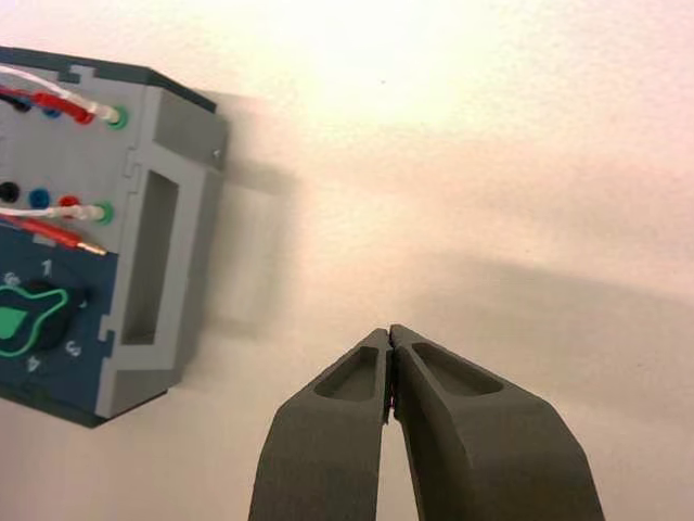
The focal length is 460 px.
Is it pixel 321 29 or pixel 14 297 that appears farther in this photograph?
pixel 321 29

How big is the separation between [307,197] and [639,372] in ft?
0.798

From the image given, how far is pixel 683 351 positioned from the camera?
269 millimetres

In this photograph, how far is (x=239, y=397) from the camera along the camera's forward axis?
34.7 cm

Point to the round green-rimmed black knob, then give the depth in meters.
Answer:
[17,319], 0.264 meters

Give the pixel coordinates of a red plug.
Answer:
[53,234]

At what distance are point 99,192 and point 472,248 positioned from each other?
0.750 ft

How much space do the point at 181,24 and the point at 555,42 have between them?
265 mm

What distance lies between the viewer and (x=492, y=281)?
0.973 feet

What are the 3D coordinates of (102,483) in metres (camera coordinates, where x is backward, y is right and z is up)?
(-0.381, -0.199, -0.182)

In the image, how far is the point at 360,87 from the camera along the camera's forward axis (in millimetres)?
315

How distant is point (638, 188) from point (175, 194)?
283 millimetres

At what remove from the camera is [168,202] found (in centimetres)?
28.2

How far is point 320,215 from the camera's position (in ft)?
1.067

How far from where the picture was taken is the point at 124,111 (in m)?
0.264

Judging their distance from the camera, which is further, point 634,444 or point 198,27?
point 198,27

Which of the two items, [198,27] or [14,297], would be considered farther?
[198,27]

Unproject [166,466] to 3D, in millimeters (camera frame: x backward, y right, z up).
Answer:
(-365, -141, -162)

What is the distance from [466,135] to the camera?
29.8 cm
